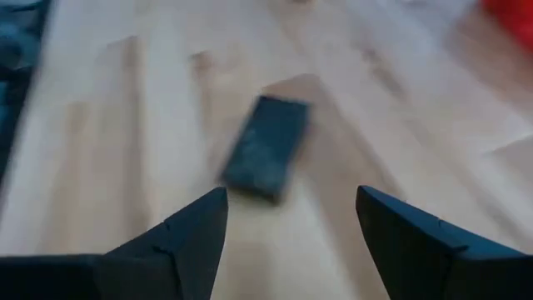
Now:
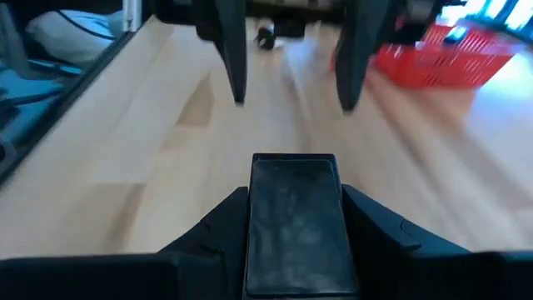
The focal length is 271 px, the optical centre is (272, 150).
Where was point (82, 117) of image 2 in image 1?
[68, 21]
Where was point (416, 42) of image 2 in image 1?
moved
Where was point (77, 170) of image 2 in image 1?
[86, 49]
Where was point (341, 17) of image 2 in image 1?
out of view
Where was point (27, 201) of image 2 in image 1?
[64, 73]
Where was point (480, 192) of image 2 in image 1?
out of view
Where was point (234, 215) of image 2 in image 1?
on the gripper
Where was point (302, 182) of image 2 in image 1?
moved
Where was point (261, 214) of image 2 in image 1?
moved
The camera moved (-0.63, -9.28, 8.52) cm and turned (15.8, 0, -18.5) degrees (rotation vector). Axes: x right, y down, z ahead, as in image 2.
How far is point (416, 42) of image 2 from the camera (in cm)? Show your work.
Match in image 1: it moved, so can't triangulate
Depth by eye: about 18.7 cm
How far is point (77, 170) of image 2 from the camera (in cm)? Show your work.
Match in image 1: (86, 49)
Lens distortion: small
Without the rotation = (86, 49) rotated by (-15.8, 0, 18.5) degrees = (129, 79)
Shift in y = 79 - 170 = -91 px
Pixels from centre = 79 - 150 = -71 px
Depth = (focal length * move down - pixels from centre * move ahead) / shift = (271 * (-9.28) - (-71) * 8.52) / (-91) = (-2514.88 - (-604.92)) / (-91) = -1909.96 / (-91) = 21.0 cm
